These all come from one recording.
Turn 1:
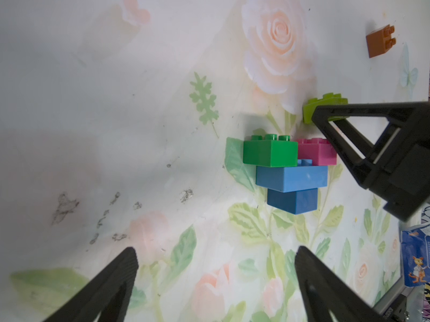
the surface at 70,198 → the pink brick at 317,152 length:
19.0 cm.
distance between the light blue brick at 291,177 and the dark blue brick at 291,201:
2.4 cm.
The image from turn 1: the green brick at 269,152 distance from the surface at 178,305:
12.8 cm.
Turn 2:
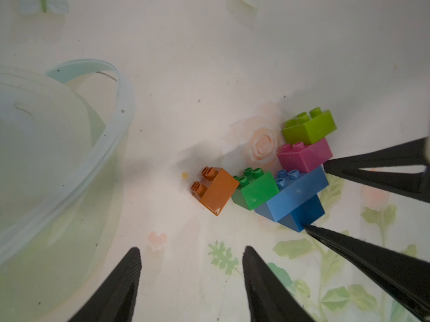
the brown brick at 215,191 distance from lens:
15.4 cm.
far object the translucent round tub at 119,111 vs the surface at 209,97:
The surface at 209,97.
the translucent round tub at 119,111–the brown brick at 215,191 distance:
11.1 cm.
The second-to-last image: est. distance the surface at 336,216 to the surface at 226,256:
18.4 cm.
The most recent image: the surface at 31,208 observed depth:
13.4 cm.
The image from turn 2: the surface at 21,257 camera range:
13.1 cm.
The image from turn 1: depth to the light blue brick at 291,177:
14.9 cm.
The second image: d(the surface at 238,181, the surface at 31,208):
17.5 cm.
